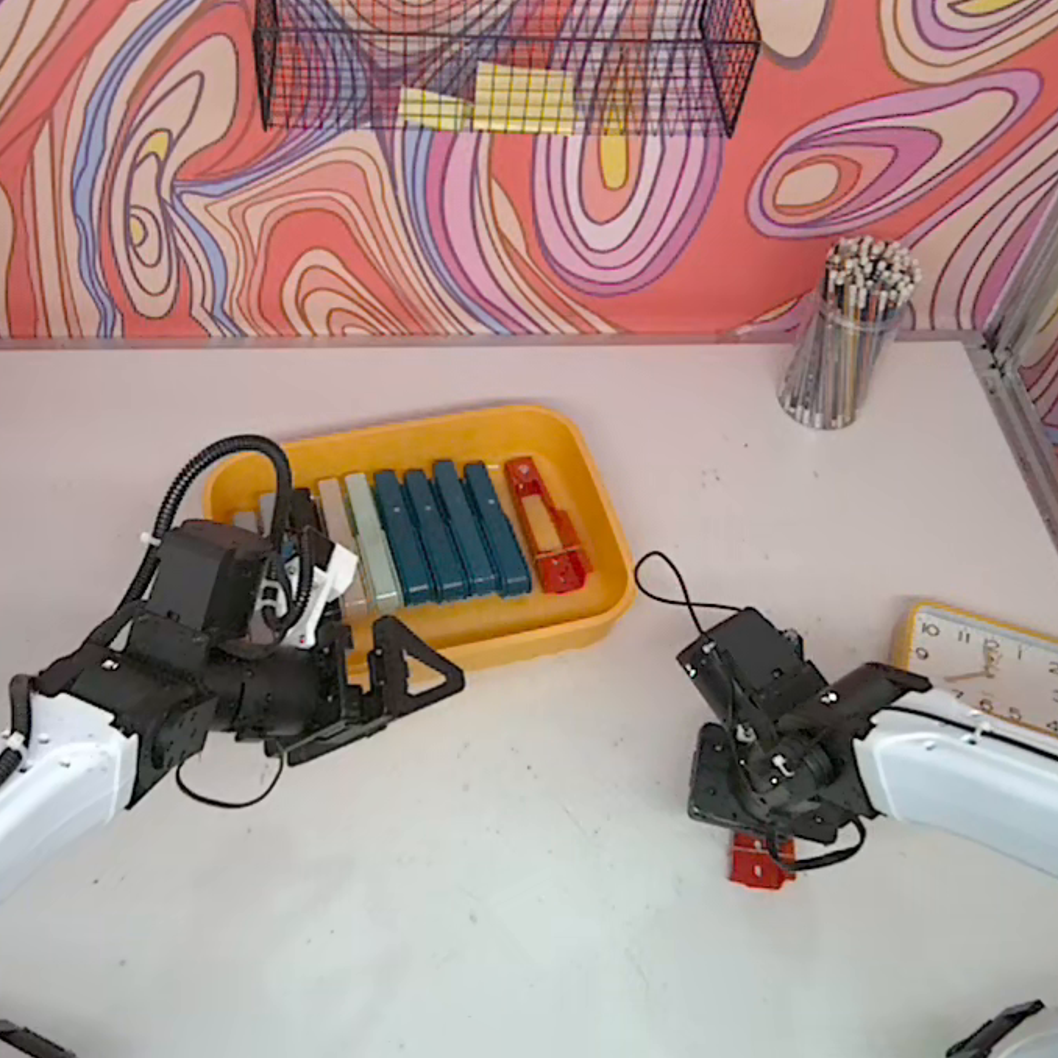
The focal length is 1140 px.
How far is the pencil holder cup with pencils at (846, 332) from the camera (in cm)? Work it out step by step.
Edges: (810, 426), (881, 239)
Physical size ≈ 19.9 cm
Apparent size = √((881 - 810)² + (426 - 239)²) = 200 px
Depth = focal length × physical size / apparent size = 1140 × 19.9 / 200 = 113.4 cm
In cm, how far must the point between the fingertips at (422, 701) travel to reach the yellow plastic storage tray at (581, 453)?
34.1
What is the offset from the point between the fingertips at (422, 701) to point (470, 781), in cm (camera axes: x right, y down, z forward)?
4.0, 9.0, 11.7
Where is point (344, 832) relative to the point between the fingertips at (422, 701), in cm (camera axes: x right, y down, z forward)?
-6.0, 12.3, 9.3
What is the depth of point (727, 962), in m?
0.84
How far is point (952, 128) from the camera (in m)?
1.08
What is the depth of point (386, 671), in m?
0.71
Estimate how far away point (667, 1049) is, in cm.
79.8
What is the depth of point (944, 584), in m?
1.09
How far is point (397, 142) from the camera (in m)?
1.10
